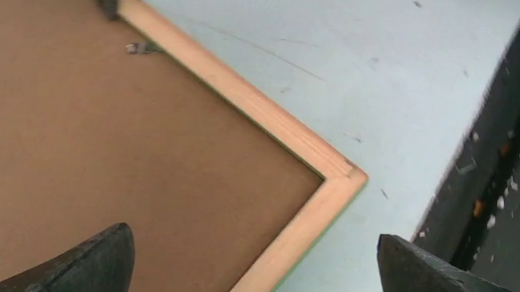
**Question:** does the gripper need to shift right to line up with the brown board seen at (19, 135)
(1) Yes (2) No
**Answer:** (2)

**Question:** How much farther forward along the tool axis is the brown board seen at (19, 135) than the fingertips?
(1) 265 millimeters (2) 121 millimeters
**Answer:** (2)

